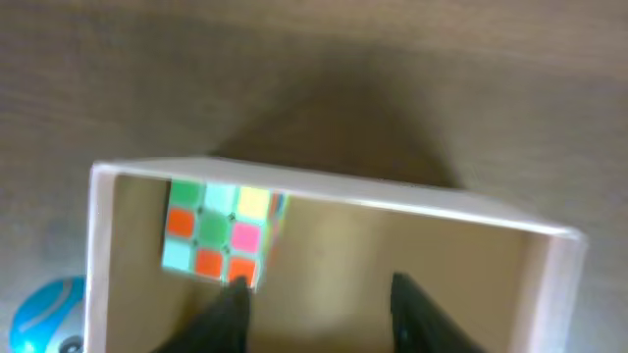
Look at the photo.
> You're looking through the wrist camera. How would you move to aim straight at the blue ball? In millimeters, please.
Shift 165 mm left and 96 mm down.
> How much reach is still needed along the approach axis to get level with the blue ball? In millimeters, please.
The blue ball: 67 mm.
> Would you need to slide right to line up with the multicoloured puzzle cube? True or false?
false
